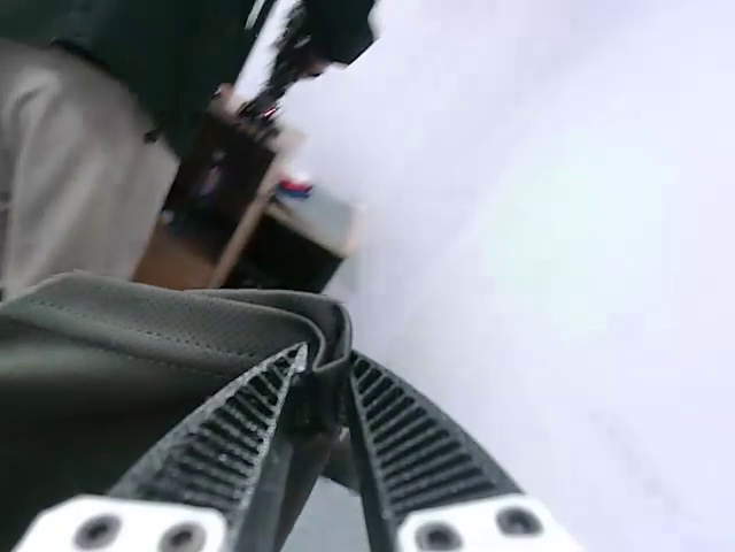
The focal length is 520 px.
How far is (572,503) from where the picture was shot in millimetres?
723

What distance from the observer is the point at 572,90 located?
111.5cm

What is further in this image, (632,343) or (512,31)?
(512,31)

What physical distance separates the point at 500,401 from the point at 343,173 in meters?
1.002

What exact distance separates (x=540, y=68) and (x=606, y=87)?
11.27 inches

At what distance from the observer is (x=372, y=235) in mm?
1695

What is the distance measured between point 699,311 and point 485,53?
1.029m

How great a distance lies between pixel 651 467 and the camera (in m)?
0.637

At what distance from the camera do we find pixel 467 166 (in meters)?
1.372

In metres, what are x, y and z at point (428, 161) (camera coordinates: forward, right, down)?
(1.543, 0.201, -0.313)

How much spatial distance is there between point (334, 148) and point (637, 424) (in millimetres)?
1253

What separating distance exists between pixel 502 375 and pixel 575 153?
0.451 m

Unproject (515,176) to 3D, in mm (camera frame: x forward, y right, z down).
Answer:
(1173, 346, -204)

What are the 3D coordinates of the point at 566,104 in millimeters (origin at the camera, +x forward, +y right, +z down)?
(1109, 435, -345)

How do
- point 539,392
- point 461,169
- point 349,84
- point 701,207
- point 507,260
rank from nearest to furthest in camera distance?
point 701,207, point 539,392, point 507,260, point 461,169, point 349,84

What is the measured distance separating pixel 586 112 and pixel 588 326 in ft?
1.526

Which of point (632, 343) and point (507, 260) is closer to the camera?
point (632, 343)

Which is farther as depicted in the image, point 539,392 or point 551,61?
point 551,61

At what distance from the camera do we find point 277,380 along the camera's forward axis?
0.114 meters

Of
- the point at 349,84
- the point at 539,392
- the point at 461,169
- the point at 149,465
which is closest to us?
the point at 149,465

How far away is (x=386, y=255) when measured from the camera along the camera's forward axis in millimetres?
1585

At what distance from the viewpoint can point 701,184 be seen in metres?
0.734

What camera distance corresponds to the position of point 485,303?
1.088 meters
